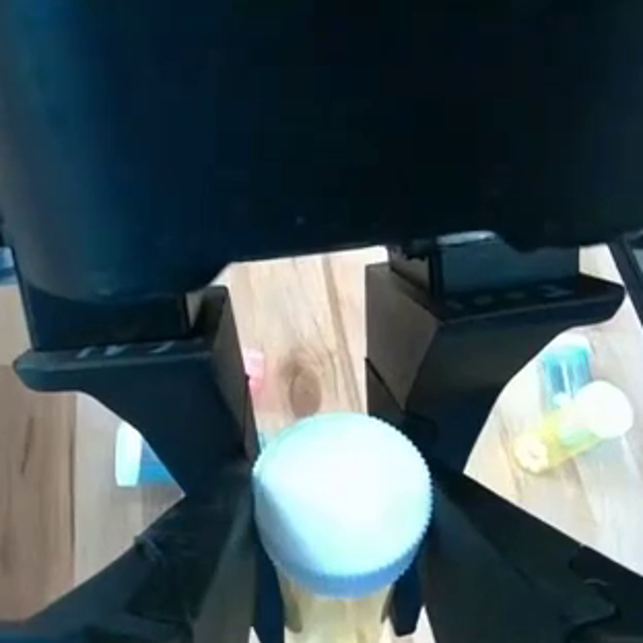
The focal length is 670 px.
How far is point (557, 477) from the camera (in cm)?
35.8
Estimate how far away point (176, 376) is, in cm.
10.0
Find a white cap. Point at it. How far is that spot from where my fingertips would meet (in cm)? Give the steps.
Where the fingertips would meet: at (346, 493), depth ≈ 11.0 cm
White cap: at (343, 477), depth ≈ 9.1 cm
Ahead = object depth - fingertip depth = 9.1 - 11.0 = -1.9 cm
Right of the fingertips ≈ -0.2 cm
Down from the fingertips ≈ -0.5 cm
Straight-line distance = sqrt(ahead^2 + right^2 + down^2) = sqrt((-1.9)^2 + (-0.2)^2 + (-0.5)^2) = 2.0 cm
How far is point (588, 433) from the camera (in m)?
0.311
